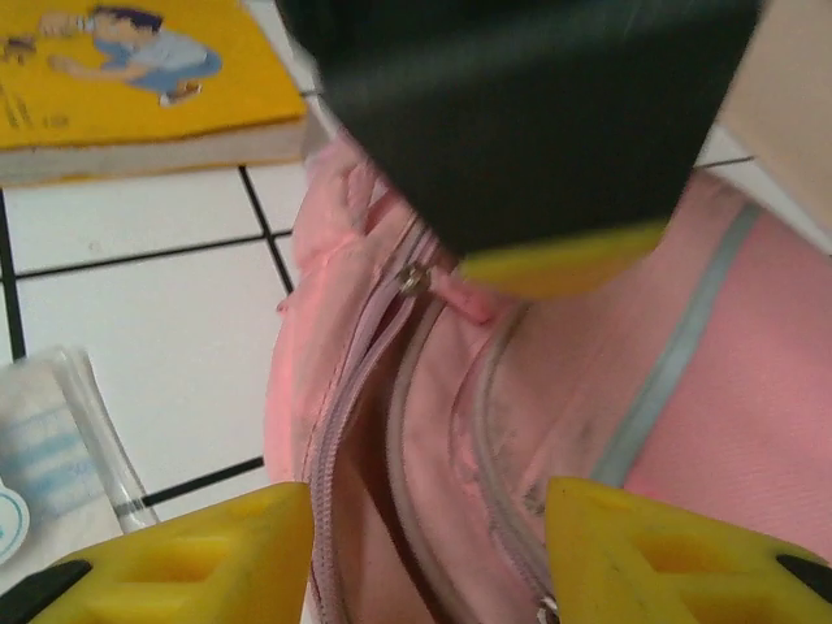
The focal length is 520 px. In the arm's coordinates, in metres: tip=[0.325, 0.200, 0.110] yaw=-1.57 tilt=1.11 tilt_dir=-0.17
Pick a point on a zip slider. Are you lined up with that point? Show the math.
Zip slider: at (414, 278)
Going straight down, the gripper lands at: (355, 567)
Offset right in the image ≈ 0.010 m
Offset up in the image ≈ 0.086 m
Image right, in the arm's axes = (cos(yaw), sin(yaw)) = (cos(-1.57), sin(-1.57)) = (0.001, -1.000)
Image up, in the arm's axes = (-sin(yaw), cos(yaw)) = (1.000, 0.001)
Move = offset right × image right + offset up × image up = 0.010 × (0.001, -1.000) + 0.086 × (1.000, 0.001) = (0.086, -0.010) m
Goal = tip + move = (0.325, 0.200) + (0.086, -0.010) = (0.411, 0.190) m
Distance to move = √(0.086² + (-0.010)²) = 0.087 m
Lined up (within 0.02 m)? 0.087 ≥ 0.02, so no
